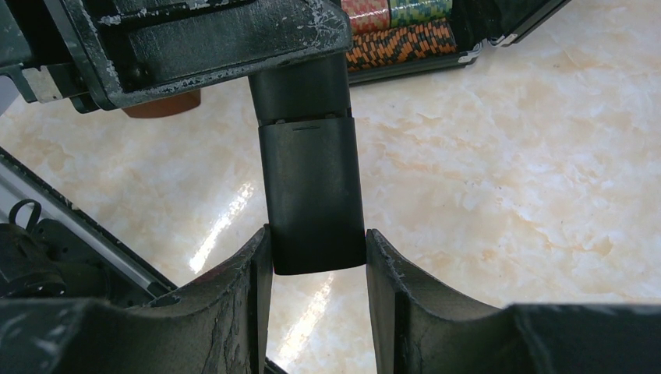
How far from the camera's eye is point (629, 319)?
3.3cm

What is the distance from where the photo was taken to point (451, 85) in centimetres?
38.5

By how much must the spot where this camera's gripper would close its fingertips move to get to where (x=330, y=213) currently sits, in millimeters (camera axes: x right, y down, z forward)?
(4, -11, -13)

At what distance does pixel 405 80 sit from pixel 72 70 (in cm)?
34.7

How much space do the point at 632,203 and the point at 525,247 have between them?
4.66 inches

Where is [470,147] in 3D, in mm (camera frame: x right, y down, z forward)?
(152, -45, 366)

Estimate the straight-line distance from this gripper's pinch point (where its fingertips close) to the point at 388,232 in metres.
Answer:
0.216

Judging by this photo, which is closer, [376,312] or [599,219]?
[376,312]

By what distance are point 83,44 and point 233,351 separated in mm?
94

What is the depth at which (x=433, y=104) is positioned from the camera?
0.381 meters

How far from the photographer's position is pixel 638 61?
37.2 centimetres

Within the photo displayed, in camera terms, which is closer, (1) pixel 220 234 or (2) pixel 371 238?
(2) pixel 371 238

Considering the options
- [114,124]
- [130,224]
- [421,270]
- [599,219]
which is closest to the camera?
[421,270]

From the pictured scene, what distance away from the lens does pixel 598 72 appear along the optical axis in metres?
0.374

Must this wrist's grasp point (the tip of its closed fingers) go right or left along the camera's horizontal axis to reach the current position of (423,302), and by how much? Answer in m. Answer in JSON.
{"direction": "right", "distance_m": 0.024}

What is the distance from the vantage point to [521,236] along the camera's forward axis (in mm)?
341

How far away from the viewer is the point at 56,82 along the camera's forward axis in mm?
94

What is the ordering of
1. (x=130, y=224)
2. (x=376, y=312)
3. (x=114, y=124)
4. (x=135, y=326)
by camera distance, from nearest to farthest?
(x=135, y=326) → (x=376, y=312) → (x=130, y=224) → (x=114, y=124)

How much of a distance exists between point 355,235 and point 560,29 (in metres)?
0.414

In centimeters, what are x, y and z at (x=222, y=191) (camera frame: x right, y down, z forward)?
(-12.2, 0.2, 38.0)

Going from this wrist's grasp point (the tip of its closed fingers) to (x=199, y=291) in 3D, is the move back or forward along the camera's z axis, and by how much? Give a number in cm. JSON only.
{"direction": "back", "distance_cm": 6.8}

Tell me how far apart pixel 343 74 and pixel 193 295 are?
94 mm

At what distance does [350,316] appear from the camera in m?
0.338

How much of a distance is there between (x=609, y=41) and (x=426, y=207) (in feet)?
0.945

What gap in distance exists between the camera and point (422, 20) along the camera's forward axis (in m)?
0.367

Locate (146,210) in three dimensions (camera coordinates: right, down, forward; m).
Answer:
(-0.210, 0.024, 0.382)
